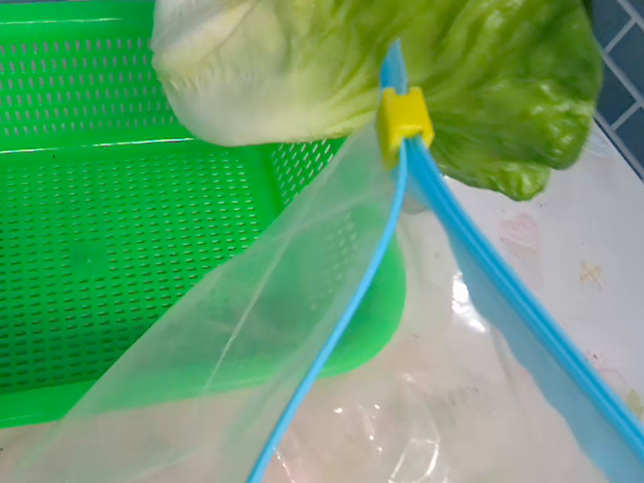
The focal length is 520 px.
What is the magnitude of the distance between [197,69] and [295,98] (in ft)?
0.148

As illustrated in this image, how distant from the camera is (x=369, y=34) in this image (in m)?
0.199

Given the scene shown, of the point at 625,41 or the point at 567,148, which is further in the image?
the point at 625,41

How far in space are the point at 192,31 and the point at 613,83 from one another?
551 mm

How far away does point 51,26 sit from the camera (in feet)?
1.077

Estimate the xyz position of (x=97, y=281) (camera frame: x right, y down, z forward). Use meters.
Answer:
(-0.165, 0.027, 0.353)

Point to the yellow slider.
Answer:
(405,115)

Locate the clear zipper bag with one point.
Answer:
[122,467]

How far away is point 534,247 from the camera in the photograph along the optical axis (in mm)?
505

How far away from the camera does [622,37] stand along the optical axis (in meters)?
0.627

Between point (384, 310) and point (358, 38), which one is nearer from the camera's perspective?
point (358, 38)

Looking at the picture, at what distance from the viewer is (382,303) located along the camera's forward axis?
30.7 cm

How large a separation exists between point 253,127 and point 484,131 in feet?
0.281

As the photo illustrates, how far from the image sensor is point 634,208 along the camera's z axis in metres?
0.562

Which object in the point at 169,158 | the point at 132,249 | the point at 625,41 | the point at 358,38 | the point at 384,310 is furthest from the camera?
the point at 625,41

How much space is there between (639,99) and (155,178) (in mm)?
497

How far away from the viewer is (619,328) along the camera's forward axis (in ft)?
1.611

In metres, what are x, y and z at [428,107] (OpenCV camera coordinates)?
(0.034, -0.042, 0.204)

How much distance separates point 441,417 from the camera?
39.8 centimetres
